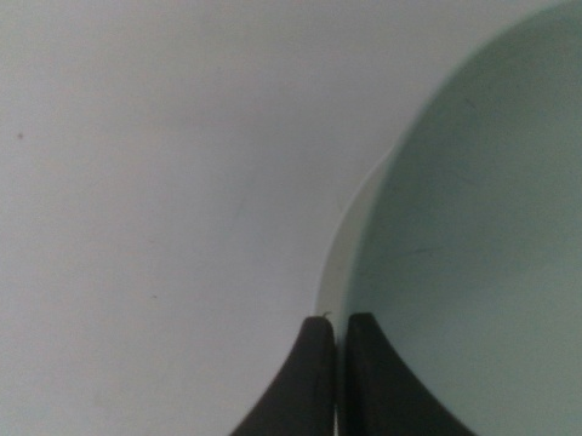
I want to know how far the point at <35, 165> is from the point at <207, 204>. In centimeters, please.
My estimate is 5.8 centimeters.
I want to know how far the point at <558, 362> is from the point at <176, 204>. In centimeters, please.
My estimate is 13.5 centimeters.
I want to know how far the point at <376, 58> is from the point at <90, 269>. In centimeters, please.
My estimate is 13.6 centimeters.
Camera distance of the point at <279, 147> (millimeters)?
The point at <279, 147> sits about 208 millimeters away.
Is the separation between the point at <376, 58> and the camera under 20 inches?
yep
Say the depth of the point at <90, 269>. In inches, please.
Depth: 7.5 inches.
